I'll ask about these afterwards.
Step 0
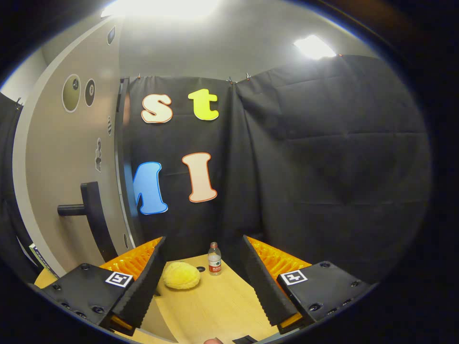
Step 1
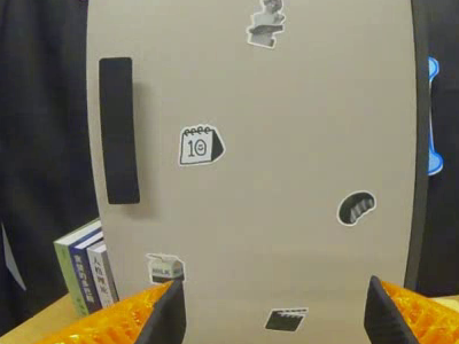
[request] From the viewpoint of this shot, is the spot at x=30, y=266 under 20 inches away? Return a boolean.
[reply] false
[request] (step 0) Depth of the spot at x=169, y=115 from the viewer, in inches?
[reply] The camera is 29 inches from the spot at x=169, y=115.
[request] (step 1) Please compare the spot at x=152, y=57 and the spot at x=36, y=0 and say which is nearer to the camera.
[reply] The spot at x=152, y=57 is the nearer one.
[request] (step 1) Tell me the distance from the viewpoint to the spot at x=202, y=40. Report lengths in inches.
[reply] Around 12 inches.
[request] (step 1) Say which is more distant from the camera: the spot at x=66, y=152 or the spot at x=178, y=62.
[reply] The more distant is the spot at x=66, y=152.
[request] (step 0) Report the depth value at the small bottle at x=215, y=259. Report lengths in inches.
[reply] Close to 21 inches.
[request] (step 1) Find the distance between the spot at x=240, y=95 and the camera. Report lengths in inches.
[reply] Close to 12 inches.
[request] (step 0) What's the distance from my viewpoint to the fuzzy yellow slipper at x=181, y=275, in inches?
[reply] I'd say 18 inches.
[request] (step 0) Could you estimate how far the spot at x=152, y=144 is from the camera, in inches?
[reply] 28 inches from the camera.
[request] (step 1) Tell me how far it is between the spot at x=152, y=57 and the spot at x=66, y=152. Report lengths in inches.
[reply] They're about 30 inches apart.
